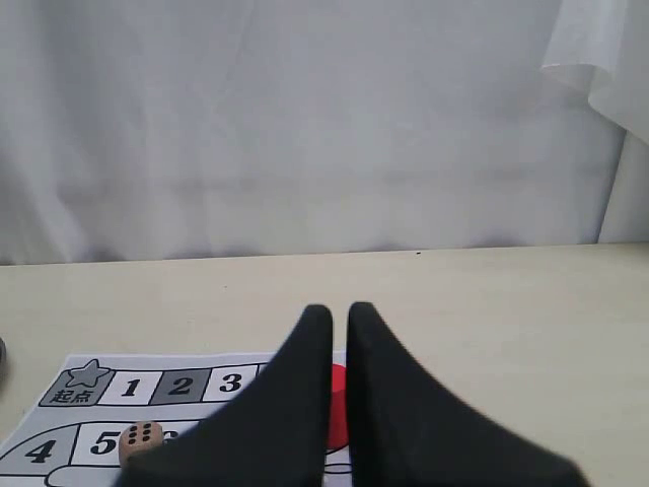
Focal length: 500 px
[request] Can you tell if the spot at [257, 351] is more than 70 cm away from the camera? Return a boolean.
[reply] False
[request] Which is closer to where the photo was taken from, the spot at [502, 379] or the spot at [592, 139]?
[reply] The spot at [502, 379]
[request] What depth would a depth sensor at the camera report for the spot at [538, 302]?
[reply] Roughly 59.1 cm
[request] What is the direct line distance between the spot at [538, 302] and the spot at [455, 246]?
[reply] Roughly 17.2 cm
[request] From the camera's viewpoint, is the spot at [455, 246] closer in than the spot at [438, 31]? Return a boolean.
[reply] False
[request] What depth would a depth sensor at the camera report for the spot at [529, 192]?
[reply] Roughly 71.4 cm
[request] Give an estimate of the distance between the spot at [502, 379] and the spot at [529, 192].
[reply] Roughly 33.7 cm
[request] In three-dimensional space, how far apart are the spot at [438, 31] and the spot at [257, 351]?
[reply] Roughly 44.2 cm
